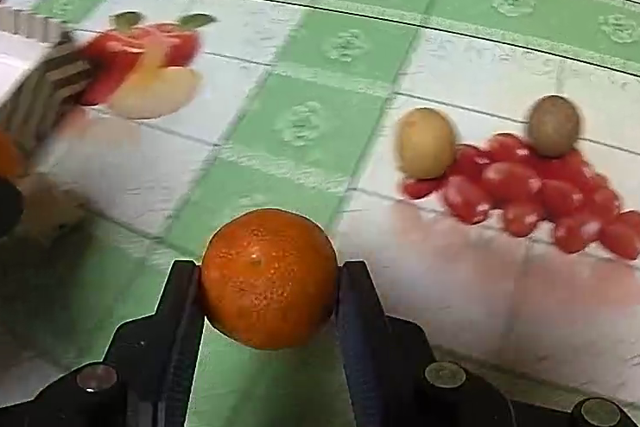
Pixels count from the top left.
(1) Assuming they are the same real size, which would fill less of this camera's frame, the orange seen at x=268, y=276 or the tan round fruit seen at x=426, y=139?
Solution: the tan round fruit
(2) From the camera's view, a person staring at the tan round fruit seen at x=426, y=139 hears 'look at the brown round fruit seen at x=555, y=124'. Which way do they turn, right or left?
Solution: right
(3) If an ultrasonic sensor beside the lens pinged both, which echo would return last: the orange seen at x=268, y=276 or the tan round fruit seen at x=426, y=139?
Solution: the tan round fruit
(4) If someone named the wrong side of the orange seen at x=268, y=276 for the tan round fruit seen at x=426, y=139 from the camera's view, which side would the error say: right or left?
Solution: left
